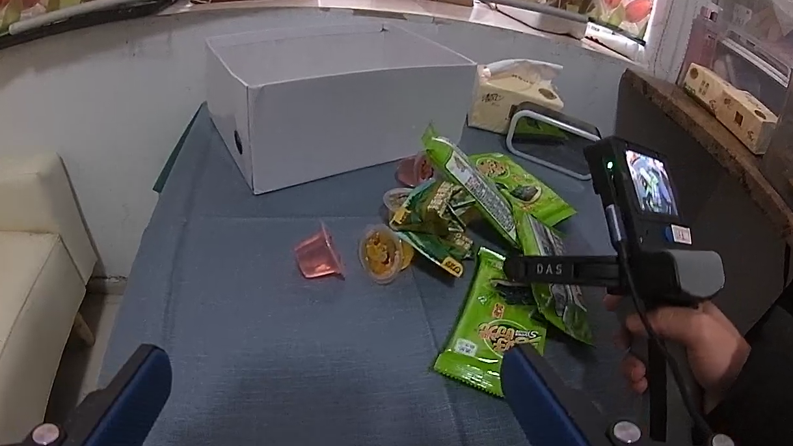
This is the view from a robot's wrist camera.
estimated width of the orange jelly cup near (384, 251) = 4 centimeters.
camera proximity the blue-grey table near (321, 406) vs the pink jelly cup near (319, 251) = The blue-grey table.
